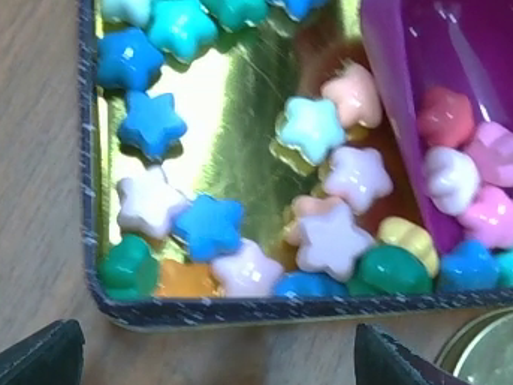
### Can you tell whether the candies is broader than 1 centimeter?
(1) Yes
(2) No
1

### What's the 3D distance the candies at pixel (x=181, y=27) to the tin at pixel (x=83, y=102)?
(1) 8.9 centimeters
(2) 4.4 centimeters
2

